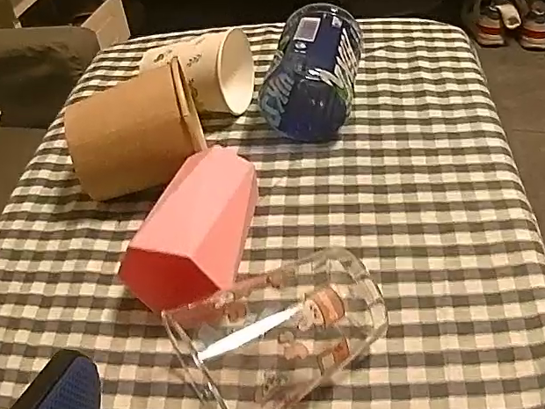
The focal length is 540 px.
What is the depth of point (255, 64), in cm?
49.2
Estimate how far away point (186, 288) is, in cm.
27.9
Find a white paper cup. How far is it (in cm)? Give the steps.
Position in the image: (218, 64)
Opposite edges: (190, 39), (209, 114)
Apparent span = sqrt((209 - 190)^2 + (114 - 39)^2) = 77 px
Actual span ≈ 6.1 cm
Distance = focal length * actual span / apparent span = 540 * 6.1 / 77 = 42.8 cm
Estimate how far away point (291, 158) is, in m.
0.40
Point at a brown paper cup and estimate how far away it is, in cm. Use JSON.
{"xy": [134, 132], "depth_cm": 33.2}
